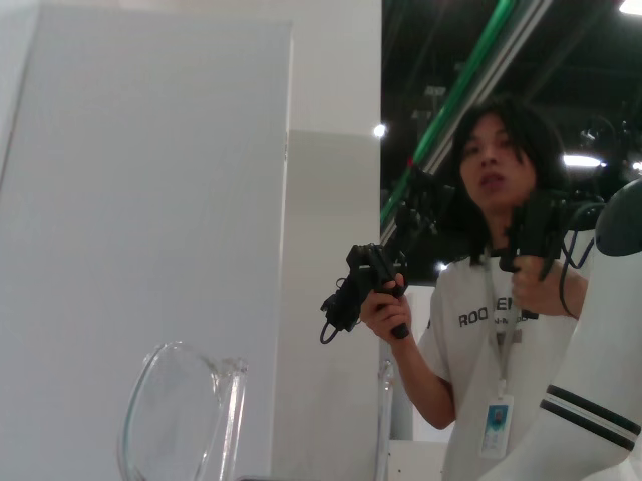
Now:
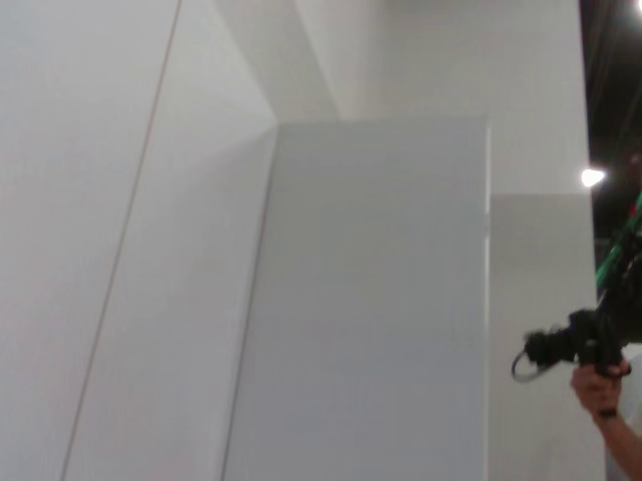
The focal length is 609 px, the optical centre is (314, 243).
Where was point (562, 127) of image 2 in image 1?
[359, 68]
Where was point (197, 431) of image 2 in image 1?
out of view
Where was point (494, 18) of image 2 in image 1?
out of view
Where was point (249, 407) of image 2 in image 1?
out of view
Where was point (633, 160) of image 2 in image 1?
[413, 117]
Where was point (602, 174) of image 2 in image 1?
[389, 128]
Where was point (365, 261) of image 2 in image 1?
[148, 178]
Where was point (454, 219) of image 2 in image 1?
[252, 137]
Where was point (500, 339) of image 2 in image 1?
[291, 276]
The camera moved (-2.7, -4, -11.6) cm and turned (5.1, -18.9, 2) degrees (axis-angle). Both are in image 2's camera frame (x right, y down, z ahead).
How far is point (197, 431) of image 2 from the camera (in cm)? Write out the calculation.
Same point in image 1: out of view, so can't triangulate
Depth ≈ 86.7 cm
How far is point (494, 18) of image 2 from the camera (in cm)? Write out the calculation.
Same point in image 1: out of view, so can't triangulate
Depth ≈ 234.0 cm
